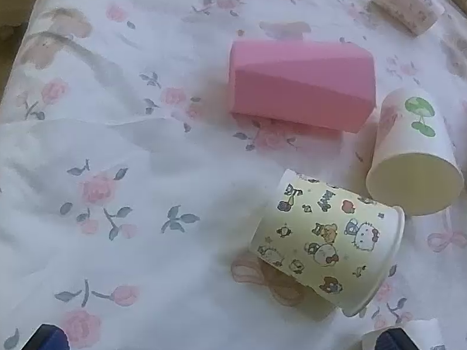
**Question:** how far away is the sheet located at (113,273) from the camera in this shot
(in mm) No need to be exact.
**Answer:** 192

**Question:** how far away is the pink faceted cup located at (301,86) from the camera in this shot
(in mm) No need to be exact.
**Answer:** 213

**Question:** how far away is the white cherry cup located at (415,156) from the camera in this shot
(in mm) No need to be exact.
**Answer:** 200

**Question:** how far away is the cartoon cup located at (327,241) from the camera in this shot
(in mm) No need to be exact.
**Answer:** 173

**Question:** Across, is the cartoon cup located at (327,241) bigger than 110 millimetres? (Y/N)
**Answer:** N

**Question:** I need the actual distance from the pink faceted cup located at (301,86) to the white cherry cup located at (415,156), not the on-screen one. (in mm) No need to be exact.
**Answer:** 85

